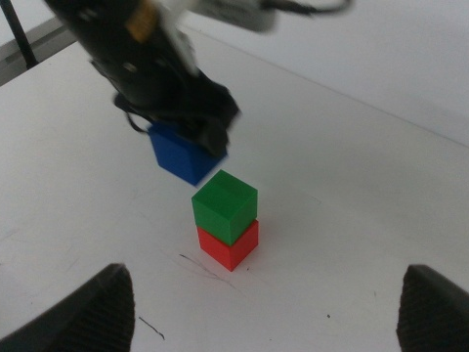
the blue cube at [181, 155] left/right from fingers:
Left by 59 mm
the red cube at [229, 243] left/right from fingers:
Left by 23 mm
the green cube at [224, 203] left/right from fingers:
Left by 27 mm
